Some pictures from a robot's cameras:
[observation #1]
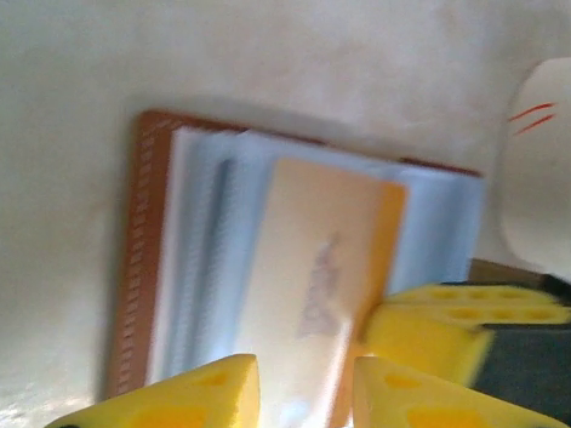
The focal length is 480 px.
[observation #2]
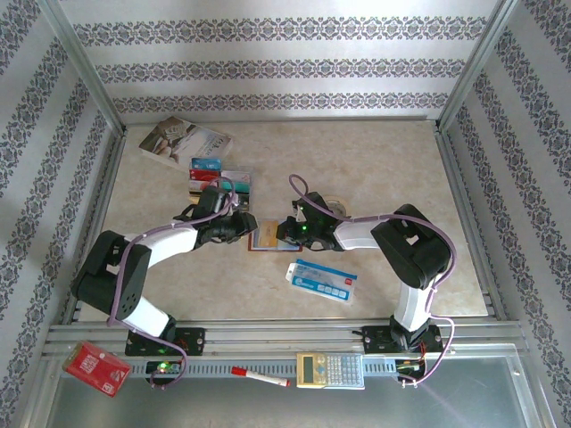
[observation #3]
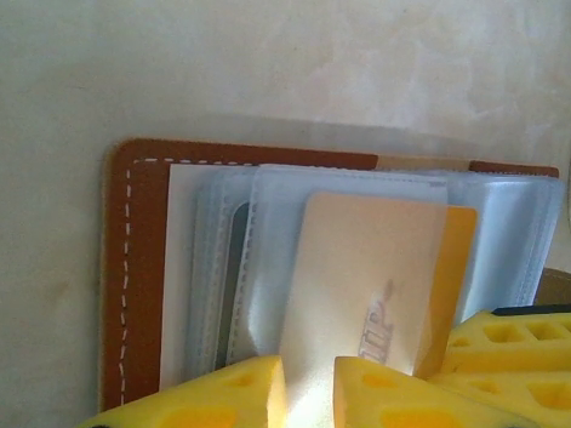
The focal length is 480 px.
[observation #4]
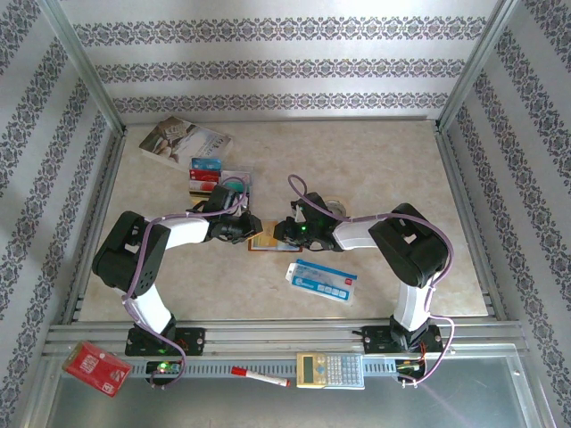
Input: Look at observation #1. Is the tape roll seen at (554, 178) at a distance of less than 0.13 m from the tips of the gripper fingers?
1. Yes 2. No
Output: 2
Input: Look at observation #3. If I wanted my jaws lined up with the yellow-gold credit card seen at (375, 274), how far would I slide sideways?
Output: 0.015 m right
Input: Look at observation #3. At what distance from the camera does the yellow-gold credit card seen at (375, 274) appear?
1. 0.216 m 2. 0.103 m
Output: 2
